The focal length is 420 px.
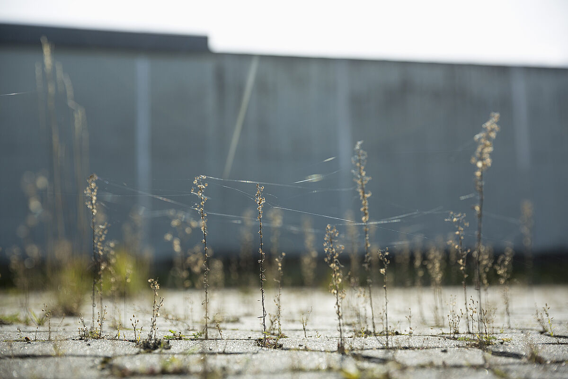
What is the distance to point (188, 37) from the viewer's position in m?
14.0

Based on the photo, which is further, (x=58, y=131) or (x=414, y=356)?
(x=58, y=131)

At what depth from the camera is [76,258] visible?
5.18m

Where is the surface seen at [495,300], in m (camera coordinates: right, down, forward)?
(2.89, 1.51, 5.80)

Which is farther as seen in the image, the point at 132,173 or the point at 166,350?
the point at 132,173

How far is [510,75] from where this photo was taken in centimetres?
1323

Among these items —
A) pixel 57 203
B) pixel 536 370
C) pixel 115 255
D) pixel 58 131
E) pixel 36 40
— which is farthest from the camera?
pixel 36 40

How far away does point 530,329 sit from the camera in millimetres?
3570

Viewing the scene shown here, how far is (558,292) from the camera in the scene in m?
7.58

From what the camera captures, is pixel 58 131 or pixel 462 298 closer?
pixel 462 298

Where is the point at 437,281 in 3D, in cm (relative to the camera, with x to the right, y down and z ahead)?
(142, 85, 394)

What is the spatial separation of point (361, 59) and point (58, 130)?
8.71m

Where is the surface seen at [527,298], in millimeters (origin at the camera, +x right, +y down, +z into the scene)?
(3772, 1690, 6574)

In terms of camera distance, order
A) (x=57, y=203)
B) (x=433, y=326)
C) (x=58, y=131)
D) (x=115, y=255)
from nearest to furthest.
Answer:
(x=433, y=326), (x=57, y=203), (x=115, y=255), (x=58, y=131)

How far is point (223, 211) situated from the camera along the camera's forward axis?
11953 millimetres

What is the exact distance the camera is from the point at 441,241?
249 inches

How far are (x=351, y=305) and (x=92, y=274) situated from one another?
468cm

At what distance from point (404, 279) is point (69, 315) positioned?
6.01 metres

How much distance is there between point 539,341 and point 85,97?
38.0 feet

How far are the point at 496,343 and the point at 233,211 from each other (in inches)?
371

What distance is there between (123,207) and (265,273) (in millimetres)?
4916

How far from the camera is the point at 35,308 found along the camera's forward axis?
198 inches

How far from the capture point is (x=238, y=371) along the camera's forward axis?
2348mm
